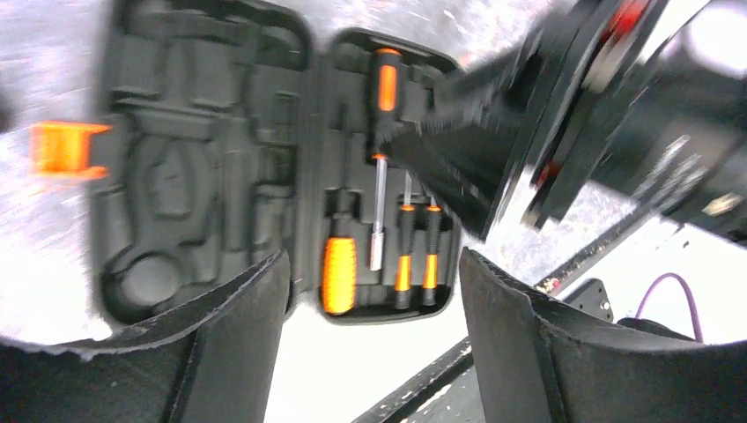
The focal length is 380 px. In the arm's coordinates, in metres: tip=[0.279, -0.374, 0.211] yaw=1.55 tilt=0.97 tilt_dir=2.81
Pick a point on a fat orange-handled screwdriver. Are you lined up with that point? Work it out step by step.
Fat orange-handled screwdriver: pixel (341, 266)
Going straight down, the gripper lands at: (286, 240)
Error right in the picture ≈ 0.043 m
Error up in the picture ≈ -0.022 m
Picture right, in the arm's axes = (cos(yaw), sin(yaw)) = (cos(1.55), sin(1.55)) = (0.021, 1.000)
Picture up, in the arm's axes = (-sin(yaw), cos(yaw)) = (-1.000, 0.021)
Move = error right × picture right + error up × picture up = 0.043 × (0.021, 1.000) + (-0.022) × (-1.000, 0.021) = (0.023, 0.043) m
New position = tip + move = (0.279, -0.374) + (0.023, 0.043) = (0.302, -0.331) m
Length of the move = √(0.023² + 0.043²) = 0.049 m
Lined up (within 0.02 m)? 0.049 ≥ 0.02, so no
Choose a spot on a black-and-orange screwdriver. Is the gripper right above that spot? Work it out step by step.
Black-and-orange screwdriver: pixel (405, 211)
Going straight down, the gripper lands at: (286, 240)
Error right in the picture ≈ 0.104 m
Error up in the picture ≈ 0.025 m
Picture right, in the arm's axes = (cos(yaw), sin(yaw)) = (cos(1.55), sin(1.55)) = (0.021, 1.000)
Picture up, in the arm's axes = (-sin(yaw), cos(yaw)) = (-1.000, 0.021)
Move = error right × picture right + error up × picture up = 0.104 × (0.021, 1.000) + 0.025 × (-1.000, 0.021) = (-0.023, 0.105) m
New position = tip + move = (0.279, -0.374) + (-0.023, 0.105) = (0.256, -0.269) m
Length of the move = √((-0.023)² + 0.105²) = 0.107 m
Lined up (within 0.02 m)? 0.107 ≥ 0.02, so no
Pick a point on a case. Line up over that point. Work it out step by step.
Case: pixel (218, 150)
Going straight down, the gripper lands at: (286, 240)
Error right in the picture ≈ -0.052 m
Error up in the picture ≈ 0.069 m
Picture right, in the arm's axes = (cos(yaw), sin(yaw)) = (cos(1.55), sin(1.55)) = (0.021, 1.000)
Picture up, in the arm's axes = (-sin(yaw), cos(yaw)) = (-1.000, 0.021)
Move = error right × picture right + error up × picture up = -0.052 × (0.021, 1.000) + 0.069 × (-1.000, 0.021) = (-0.070, -0.051) m
New position = tip + move = (0.279, -0.374) + (-0.070, -0.051) = (0.209, -0.425) m
Length of the move = √((-0.070)² + (-0.051)²) = 0.087 m
Lined up before the move (within 0.02 m)? 0.087 ≥ 0.02, so no
